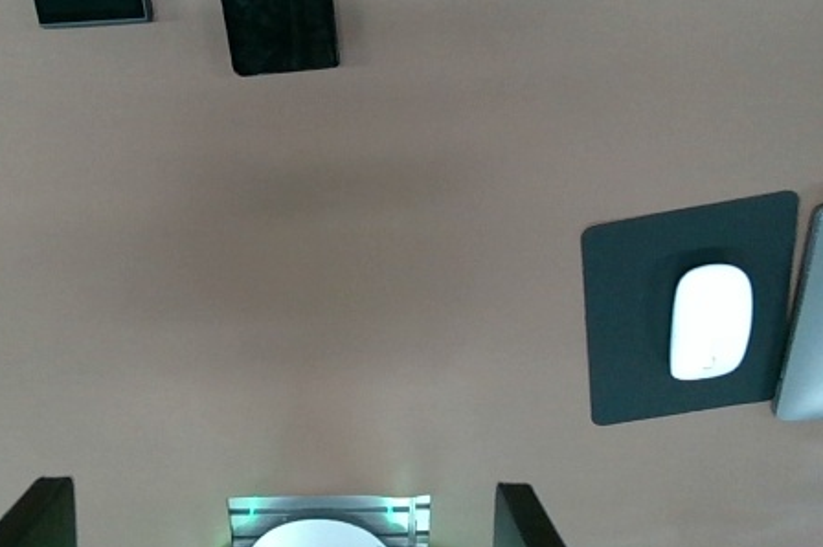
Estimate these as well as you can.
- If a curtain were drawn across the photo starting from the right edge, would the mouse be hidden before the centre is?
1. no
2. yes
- 2
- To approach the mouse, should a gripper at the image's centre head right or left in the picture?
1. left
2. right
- 2
